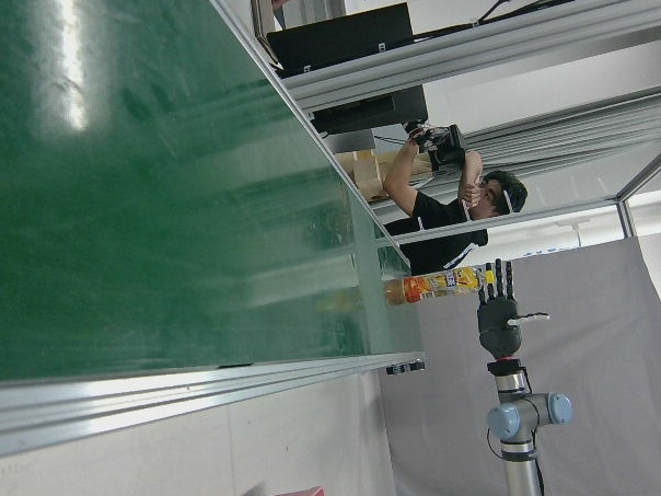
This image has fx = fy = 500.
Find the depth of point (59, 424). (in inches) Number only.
6.3

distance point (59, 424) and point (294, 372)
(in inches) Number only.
9.2

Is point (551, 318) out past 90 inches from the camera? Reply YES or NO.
NO

